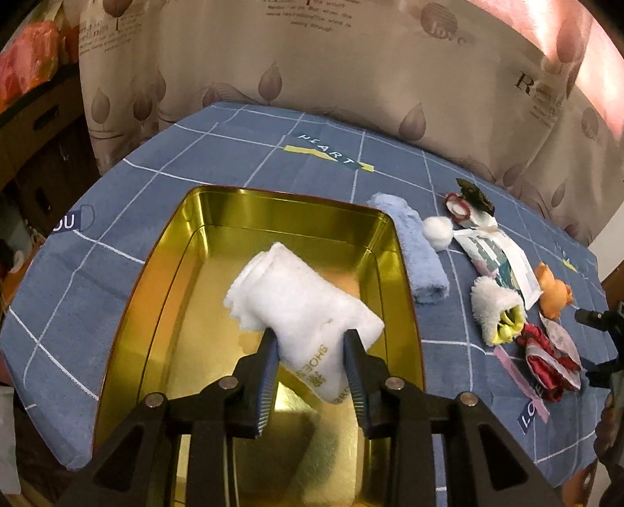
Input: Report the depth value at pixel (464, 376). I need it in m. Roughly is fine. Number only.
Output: 0.17
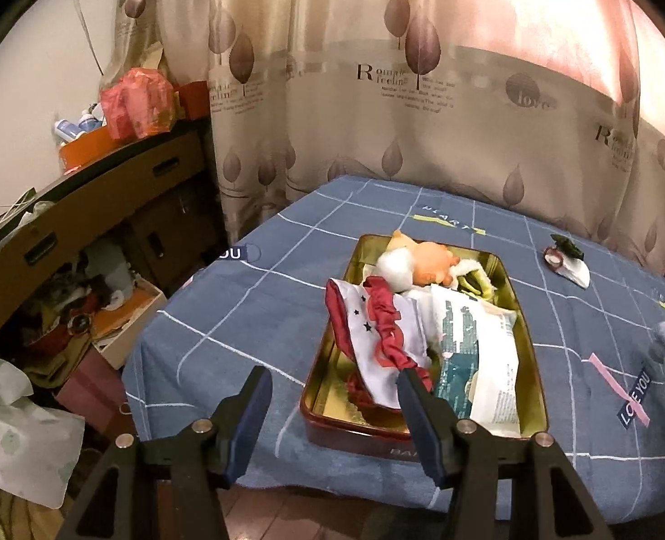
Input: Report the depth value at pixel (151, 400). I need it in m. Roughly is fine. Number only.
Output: 0.25
